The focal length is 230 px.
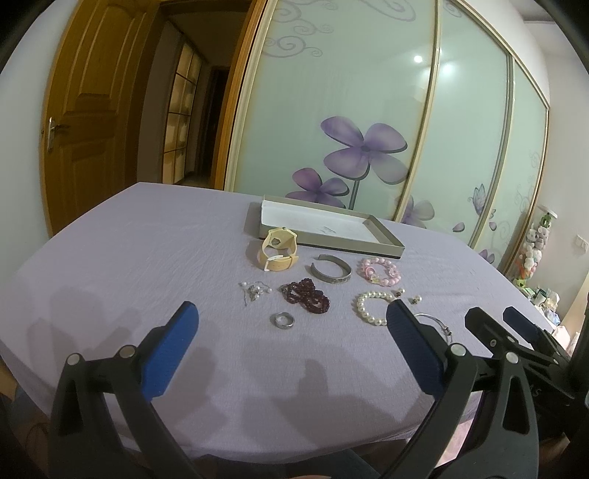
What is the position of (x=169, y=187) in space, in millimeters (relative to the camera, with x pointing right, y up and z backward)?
(-344, 147, -547)

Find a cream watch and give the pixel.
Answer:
(276,249)

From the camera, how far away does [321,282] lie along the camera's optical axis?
0.312 metres

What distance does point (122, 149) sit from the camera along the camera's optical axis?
1.206 metres

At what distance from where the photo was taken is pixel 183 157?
3.071 meters

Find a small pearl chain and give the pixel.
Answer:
[254,291]

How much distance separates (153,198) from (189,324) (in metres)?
0.481

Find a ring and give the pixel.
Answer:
[281,320]

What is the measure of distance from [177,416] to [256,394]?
6.8 cm

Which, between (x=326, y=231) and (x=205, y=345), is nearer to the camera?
(x=205, y=345)

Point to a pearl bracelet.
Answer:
(370, 306)

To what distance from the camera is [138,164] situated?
1.669m

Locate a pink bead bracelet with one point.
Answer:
(379, 271)

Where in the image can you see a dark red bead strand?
(305,294)

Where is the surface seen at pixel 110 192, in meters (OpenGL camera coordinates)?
(-1.299, 0.344, -1.190)

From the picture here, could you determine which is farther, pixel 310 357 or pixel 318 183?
pixel 318 183

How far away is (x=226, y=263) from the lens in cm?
30.4

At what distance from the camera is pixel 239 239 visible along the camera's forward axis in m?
0.374

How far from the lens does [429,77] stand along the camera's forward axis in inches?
28.99

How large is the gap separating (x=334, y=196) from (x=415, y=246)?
1.705ft

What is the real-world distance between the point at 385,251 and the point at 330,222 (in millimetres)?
164

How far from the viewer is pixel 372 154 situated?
3.000ft

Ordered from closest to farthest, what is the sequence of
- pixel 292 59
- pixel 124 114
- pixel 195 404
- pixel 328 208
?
pixel 195 404 → pixel 328 208 → pixel 292 59 → pixel 124 114
